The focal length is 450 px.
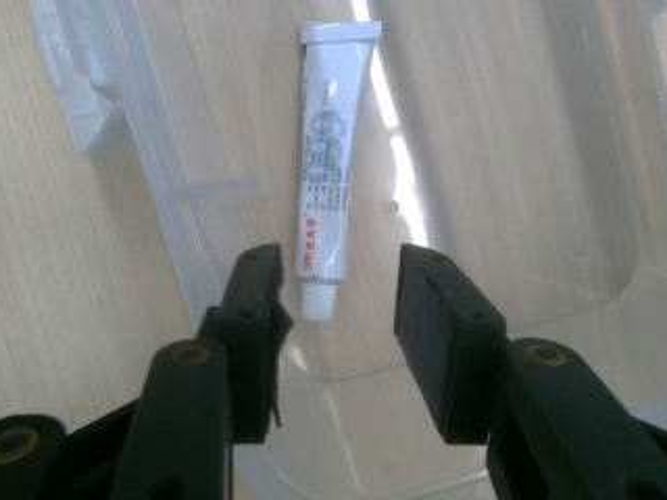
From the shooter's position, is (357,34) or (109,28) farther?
(357,34)

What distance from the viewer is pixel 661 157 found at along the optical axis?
227mm

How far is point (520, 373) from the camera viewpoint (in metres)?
0.068

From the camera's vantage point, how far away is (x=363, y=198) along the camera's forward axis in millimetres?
213

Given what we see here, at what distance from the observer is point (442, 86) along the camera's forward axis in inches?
8.36

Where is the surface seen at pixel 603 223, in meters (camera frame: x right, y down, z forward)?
(0.129, -0.013, 0.228)

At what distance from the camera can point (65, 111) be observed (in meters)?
0.146

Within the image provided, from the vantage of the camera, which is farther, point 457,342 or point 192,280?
point 192,280

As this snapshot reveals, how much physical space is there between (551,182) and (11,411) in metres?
0.280

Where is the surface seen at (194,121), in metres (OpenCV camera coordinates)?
(-0.063, -0.058, 0.202)

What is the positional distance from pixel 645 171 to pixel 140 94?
0.229m

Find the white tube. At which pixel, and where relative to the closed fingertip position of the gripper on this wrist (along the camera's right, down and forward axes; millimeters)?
(330, 157), offset (-1, -46, 79)

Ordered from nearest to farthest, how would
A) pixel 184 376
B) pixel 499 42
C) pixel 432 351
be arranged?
1. pixel 184 376
2. pixel 432 351
3. pixel 499 42

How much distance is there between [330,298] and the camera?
201 millimetres

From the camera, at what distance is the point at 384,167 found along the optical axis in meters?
0.213

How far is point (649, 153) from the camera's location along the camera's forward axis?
226mm

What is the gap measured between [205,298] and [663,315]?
0.225 meters

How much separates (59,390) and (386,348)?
0.159m
